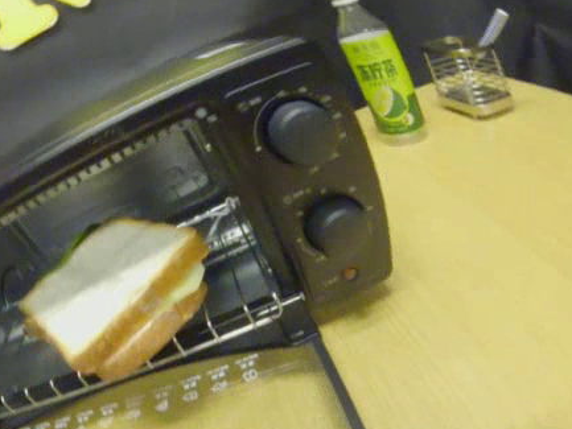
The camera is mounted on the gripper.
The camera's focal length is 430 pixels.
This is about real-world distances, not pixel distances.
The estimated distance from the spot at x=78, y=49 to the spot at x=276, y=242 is 53cm.
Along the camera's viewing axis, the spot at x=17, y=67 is 54cm out.
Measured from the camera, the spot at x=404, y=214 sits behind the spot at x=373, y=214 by 15cm.
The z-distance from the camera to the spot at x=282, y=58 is 20cm.
